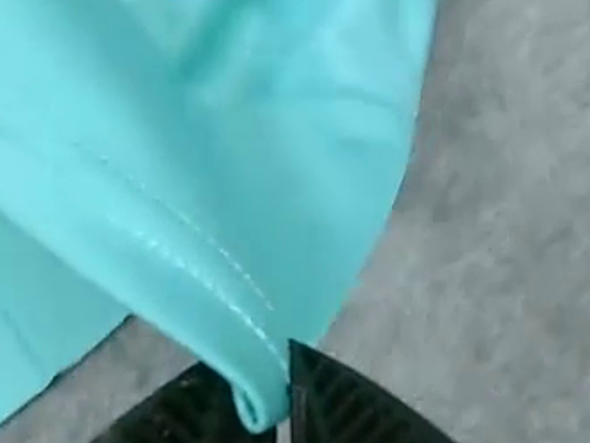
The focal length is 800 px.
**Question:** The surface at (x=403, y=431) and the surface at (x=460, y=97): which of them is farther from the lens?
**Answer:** The surface at (x=460, y=97) is farther.

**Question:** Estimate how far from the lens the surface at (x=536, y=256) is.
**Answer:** Close to 290 millimetres.

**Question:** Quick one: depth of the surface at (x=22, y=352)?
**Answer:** The depth is 243 millimetres.

